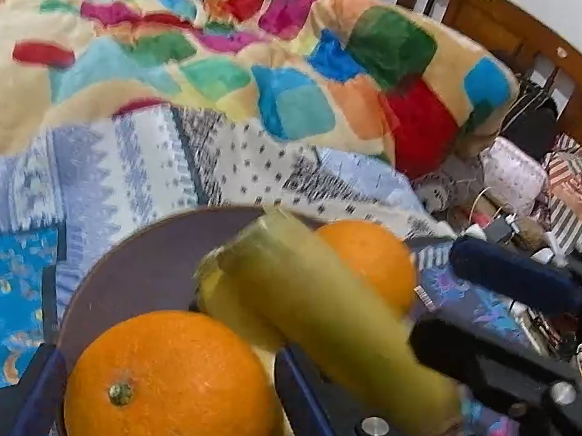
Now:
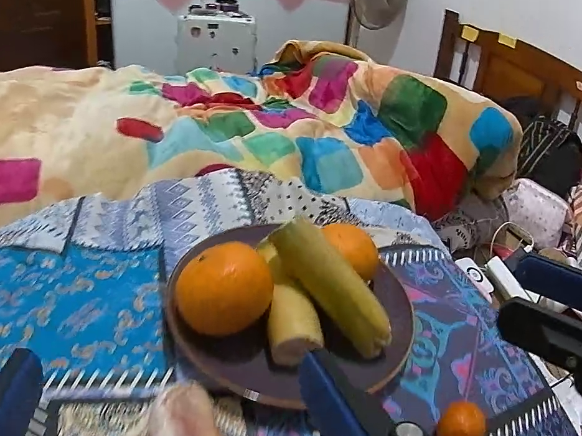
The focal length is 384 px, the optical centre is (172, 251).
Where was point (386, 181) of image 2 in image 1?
[363, 129]
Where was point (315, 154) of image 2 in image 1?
[274, 88]
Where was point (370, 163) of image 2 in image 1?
[343, 104]
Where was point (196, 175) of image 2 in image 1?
[114, 116]
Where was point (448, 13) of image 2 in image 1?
out of view
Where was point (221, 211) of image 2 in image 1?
[149, 169]
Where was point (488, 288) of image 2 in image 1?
hidden
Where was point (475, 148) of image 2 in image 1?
[469, 102]
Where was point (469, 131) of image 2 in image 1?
[462, 81]
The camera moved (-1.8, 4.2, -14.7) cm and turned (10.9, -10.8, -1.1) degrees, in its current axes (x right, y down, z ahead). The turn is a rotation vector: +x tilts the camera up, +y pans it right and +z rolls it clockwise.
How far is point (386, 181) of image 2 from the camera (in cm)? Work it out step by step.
Match in image 1: (363, 129)
Lens distortion: too large to triangulate
Depth by eye ≈ 55.8 cm
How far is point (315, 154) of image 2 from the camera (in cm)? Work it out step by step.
Match in image 1: (274, 88)
Lens distortion: too large to triangulate
Depth by eye ≈ 60.3 cm
